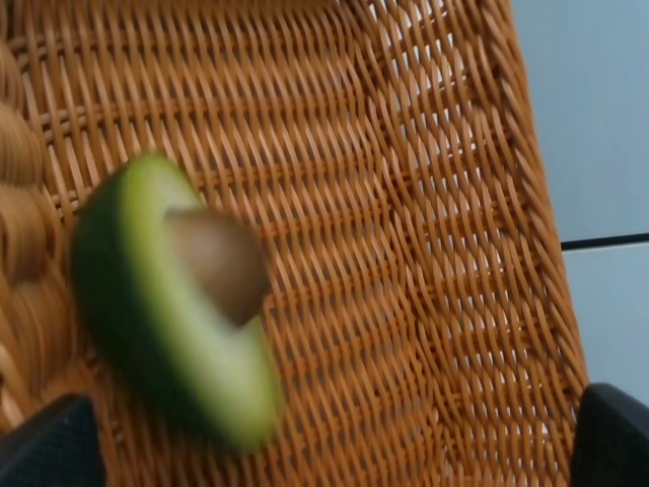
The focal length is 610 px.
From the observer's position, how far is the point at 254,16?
0.732 ft

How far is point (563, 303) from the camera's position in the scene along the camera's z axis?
0.224m

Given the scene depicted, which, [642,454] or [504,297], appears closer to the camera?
[642,454]

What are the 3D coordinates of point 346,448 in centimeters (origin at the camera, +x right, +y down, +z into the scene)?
(0.9, 7.4, 22.7)

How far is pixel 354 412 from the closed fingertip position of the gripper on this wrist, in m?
0.115

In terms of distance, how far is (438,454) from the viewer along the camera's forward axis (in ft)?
0.836

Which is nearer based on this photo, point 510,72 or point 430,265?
point 510,72

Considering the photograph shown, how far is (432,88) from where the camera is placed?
244mm

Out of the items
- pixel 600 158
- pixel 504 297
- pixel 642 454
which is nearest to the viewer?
pixel 642 454

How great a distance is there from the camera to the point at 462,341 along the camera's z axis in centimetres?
24.9

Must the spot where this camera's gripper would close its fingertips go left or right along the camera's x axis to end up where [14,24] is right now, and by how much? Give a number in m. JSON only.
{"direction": "left", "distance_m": 0.092}

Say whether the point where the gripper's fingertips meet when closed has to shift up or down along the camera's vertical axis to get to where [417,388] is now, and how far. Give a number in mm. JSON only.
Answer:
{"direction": "down", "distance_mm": 27}

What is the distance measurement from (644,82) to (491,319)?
0.254 metres

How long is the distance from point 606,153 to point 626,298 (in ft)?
0.330

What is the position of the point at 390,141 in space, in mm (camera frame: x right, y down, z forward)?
(28, -44, 253)

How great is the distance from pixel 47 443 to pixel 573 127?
1.348 ft

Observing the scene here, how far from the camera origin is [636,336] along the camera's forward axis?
0.425 meters

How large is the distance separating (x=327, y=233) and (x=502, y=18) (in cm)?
10.1

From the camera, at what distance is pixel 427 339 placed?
0.256 metres

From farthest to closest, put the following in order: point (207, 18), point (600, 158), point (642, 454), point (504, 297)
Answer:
point (600, 158), point (504, 297), point (207, 18), point (642, 454)

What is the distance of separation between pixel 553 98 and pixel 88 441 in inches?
15.88

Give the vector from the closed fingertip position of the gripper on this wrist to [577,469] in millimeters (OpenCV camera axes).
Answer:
(45, 13, 1)

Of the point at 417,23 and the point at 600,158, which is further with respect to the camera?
the point at 600,158

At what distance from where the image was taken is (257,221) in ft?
0.712

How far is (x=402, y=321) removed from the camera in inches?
9.84

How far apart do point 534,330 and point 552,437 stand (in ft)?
0.132

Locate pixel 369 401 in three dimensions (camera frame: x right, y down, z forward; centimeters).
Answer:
(1.8, 5.9, 23.6)
